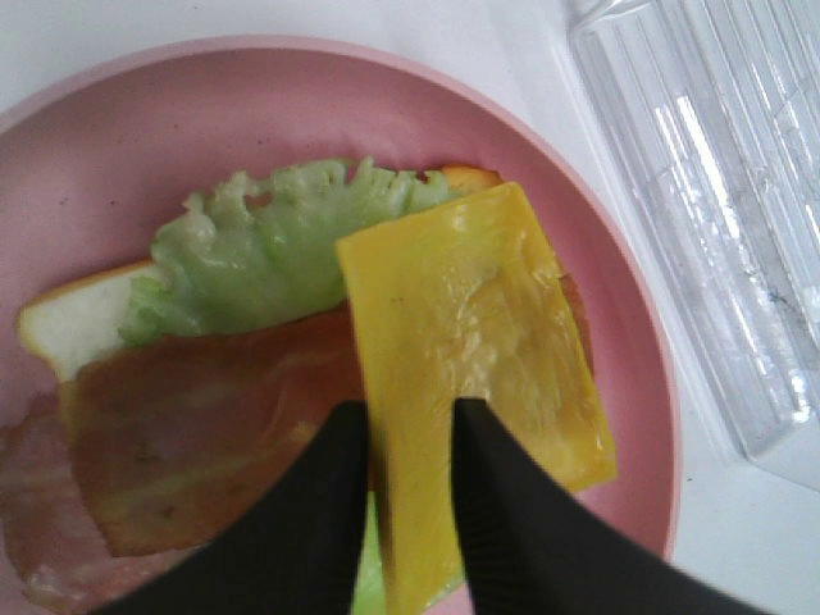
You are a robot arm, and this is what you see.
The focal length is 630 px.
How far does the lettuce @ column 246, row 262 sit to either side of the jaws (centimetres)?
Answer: About 3.7 centimetres to the left, I think.
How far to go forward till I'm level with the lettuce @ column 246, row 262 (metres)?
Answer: The lettuce @ column 246, row 262 is 0.040 metres ahead.
